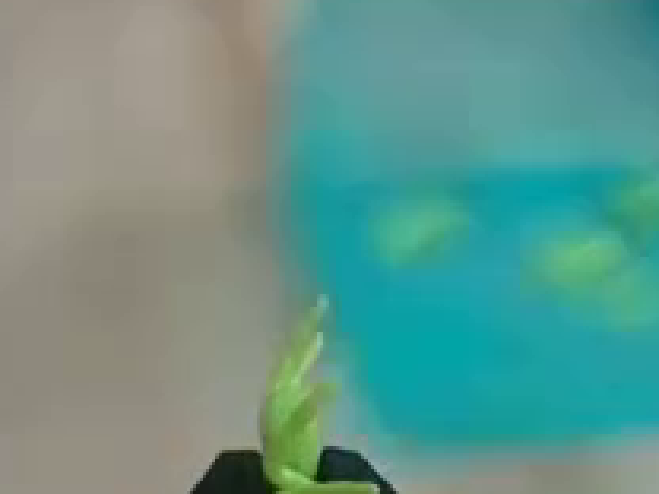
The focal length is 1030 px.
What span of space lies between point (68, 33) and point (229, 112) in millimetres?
62

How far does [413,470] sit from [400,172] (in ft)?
0.36

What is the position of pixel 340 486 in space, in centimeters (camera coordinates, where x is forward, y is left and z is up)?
(9.5, -0.1, -2.2)

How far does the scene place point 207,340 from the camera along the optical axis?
273mm

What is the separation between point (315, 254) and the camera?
29.2 cm

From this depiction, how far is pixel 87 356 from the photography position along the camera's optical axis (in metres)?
0.26

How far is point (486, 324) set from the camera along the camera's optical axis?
251 millimetres

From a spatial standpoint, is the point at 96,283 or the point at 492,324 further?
the point at 96,283

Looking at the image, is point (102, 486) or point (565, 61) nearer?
point (102, 486)

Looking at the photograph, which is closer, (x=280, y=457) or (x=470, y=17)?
(x=280, y=457)

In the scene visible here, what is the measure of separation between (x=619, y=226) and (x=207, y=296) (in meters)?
0.14

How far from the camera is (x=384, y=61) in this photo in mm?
325

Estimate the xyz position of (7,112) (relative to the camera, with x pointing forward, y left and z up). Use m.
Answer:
(0.312, 0.099, 0.041)

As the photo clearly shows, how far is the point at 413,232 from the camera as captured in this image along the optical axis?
0.32m

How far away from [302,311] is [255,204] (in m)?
0.04

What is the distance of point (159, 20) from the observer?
36.2cm

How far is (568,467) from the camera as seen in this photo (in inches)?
10.83

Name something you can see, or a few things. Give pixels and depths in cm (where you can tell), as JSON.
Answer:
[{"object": "small yellow-green spiky trinket", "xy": [299, 448]}, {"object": "green bin", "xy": [632, 220], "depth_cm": 34.7}]
